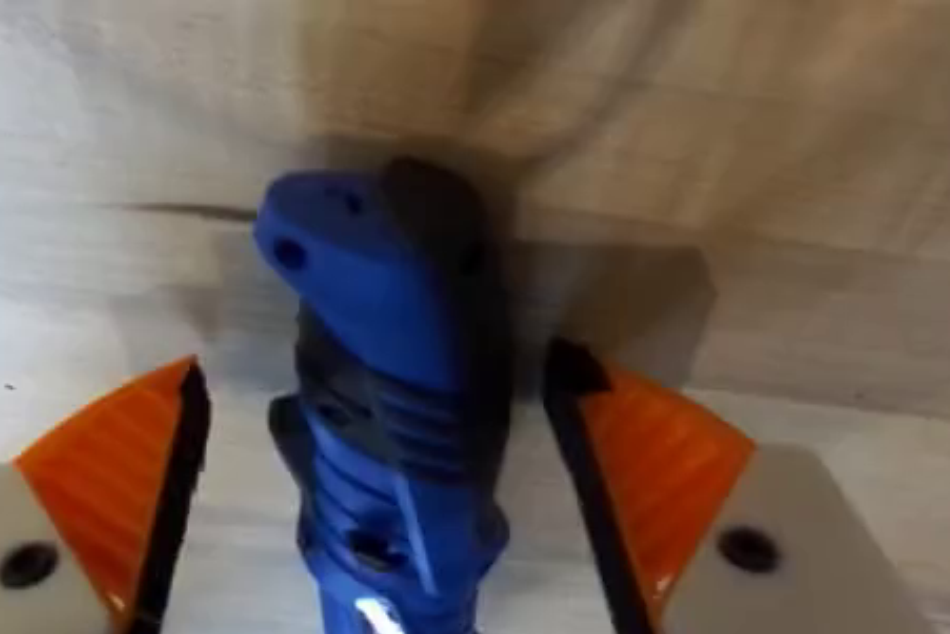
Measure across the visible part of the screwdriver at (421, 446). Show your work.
True size ~ 5.9 cm
Edges: (283, 458), (506, 440)
Apparent size = sqrt((506 - 283)**2 + (458 - 440)**2) = 224 px
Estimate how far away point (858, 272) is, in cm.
18.8
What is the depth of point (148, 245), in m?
0.196
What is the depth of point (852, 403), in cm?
21.7
